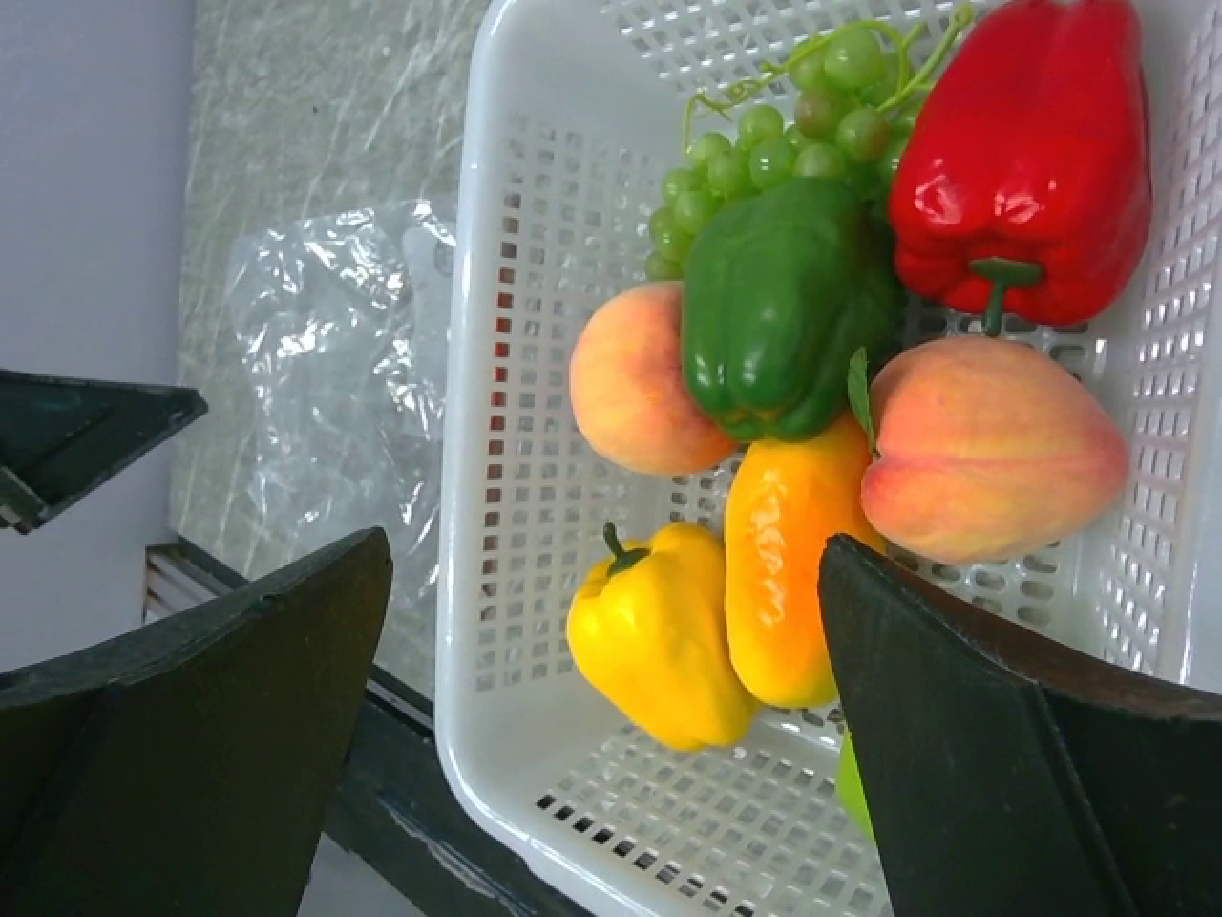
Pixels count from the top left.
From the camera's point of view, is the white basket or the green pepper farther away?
white basket
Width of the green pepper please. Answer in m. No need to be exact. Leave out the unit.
0.08
